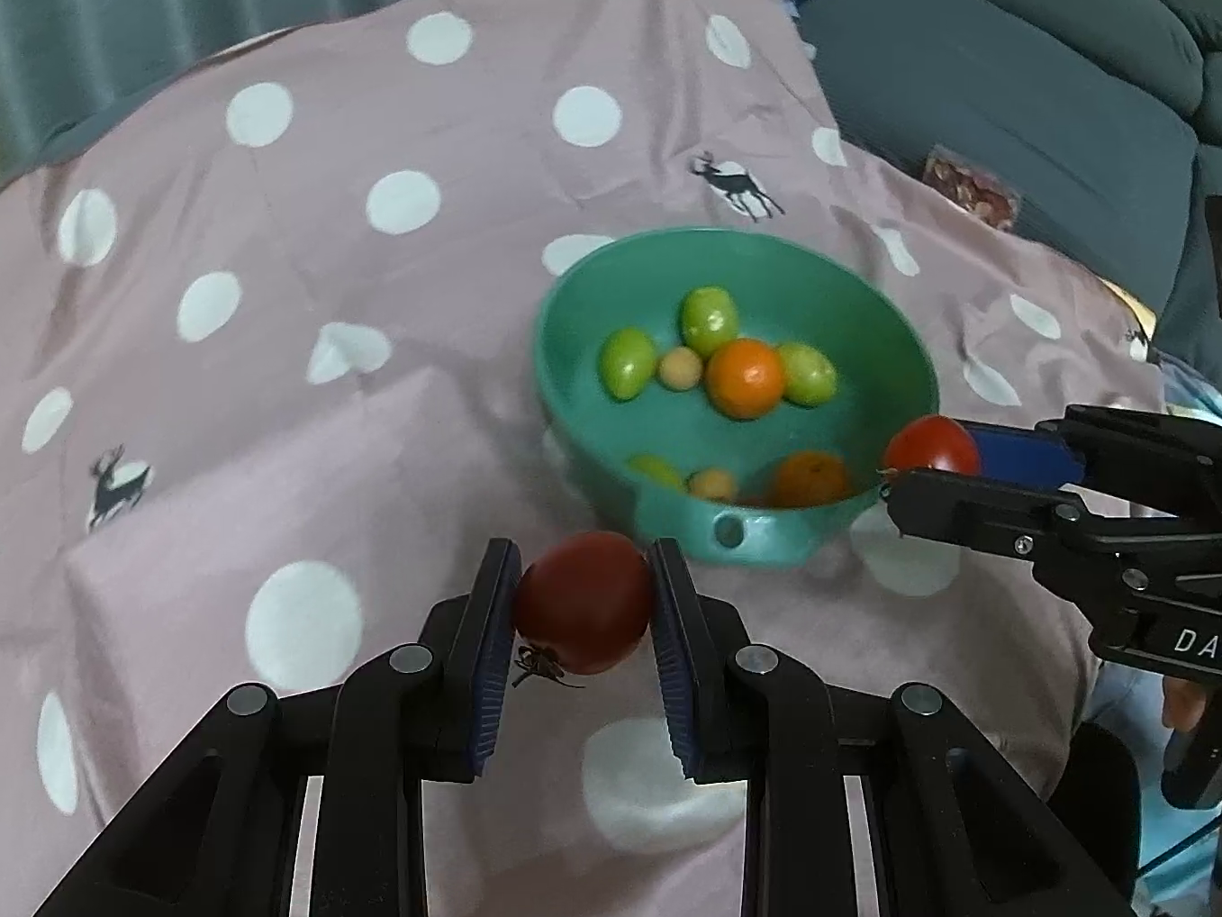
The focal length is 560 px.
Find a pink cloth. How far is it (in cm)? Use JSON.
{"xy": [319, 245], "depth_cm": 43.3}
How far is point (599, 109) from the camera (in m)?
0.50
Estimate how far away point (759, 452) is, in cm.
30.6
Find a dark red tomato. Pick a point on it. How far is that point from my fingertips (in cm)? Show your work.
Where the fingertips would meet: pixel (584, 554), depth ≈ 13.1 cm
Dark red tomato: pixel (583, 610), depth ≈ 9.9 cm
Forward = object depth - fingertip depth = 9.9 - 13.1 = -3.2 cm
Right of the fingertips ≈ 0.0 cm
Down from the fingertips ≈ 0.3 cm
Total distance = √(forward² + right² + down²) = √((-3.2)² + 0.0² + 0.3²) = 3.2 cm
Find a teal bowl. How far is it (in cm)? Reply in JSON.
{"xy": [733, 532], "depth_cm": 19.2}
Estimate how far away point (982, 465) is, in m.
0.14
